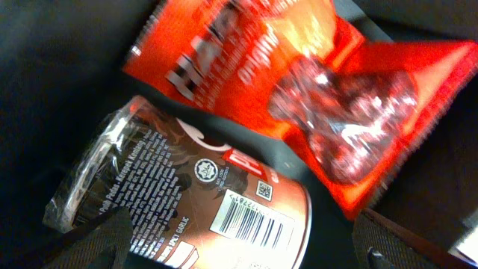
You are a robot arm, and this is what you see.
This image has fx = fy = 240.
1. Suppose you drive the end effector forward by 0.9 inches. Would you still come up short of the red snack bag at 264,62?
yes
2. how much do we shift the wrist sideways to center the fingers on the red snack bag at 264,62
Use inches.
Just about 0.5 inches to the right.
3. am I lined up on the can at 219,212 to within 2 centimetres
yes
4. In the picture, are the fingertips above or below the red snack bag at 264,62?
In the picture, the fingertips are below the red snack bag at 264,62.
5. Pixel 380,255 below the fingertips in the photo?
Yes.
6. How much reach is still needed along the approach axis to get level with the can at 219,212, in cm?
About 0.9 centimetres, forward only.
